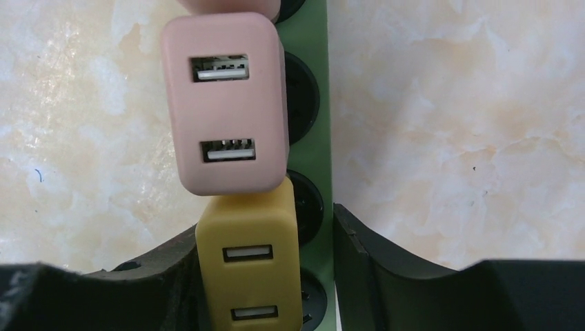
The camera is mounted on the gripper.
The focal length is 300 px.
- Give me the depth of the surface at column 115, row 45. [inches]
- About 5.2 in from the camera.
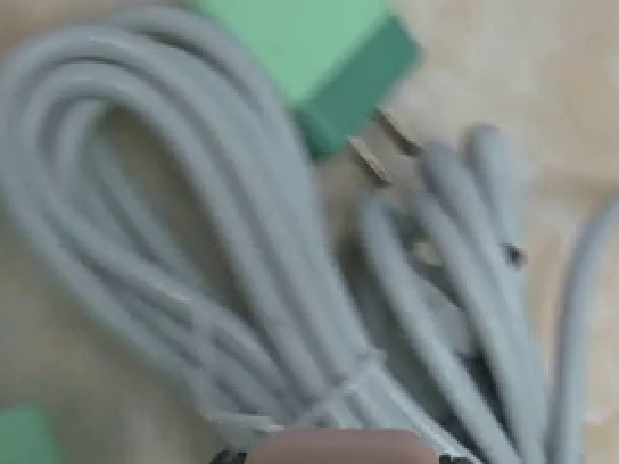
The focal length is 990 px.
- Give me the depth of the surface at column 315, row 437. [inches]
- About 4.9 in from the camera.
